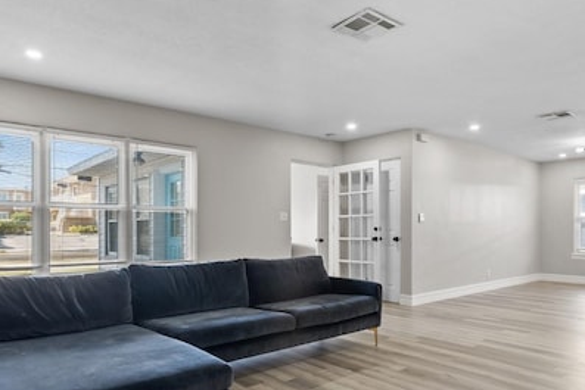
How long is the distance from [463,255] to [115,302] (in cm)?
592

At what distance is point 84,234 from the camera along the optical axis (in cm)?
485

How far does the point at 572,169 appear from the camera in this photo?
29.6ft

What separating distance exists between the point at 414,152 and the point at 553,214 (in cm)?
487

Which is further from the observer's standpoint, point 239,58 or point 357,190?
point 357,190

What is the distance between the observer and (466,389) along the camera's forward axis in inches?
116

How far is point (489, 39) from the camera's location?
3493 millimetres

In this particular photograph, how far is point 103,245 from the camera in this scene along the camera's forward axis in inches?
196

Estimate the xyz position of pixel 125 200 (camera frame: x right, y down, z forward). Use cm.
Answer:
(-192, 8, 511)

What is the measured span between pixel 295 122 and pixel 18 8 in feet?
11.9

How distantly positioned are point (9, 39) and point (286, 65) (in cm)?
220

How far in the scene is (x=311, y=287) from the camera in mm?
4384

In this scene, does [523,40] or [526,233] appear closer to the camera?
[523,40]

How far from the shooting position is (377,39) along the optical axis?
3.52 meters

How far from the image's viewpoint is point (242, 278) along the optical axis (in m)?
3.91

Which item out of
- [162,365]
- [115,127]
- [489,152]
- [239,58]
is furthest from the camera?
[489,152]

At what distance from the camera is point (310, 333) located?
143 inches

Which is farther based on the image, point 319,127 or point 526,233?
point 526,233

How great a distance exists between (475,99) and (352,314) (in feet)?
9.60

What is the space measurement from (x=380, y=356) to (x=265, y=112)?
10.9 feet

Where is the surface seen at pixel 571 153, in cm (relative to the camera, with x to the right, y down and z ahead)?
(544, -79, 842)

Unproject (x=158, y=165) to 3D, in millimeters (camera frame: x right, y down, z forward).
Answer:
(-1651, -345, 5486)

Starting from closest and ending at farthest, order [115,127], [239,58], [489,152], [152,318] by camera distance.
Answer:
[152,318], [239,58], [115,127], [489,152]
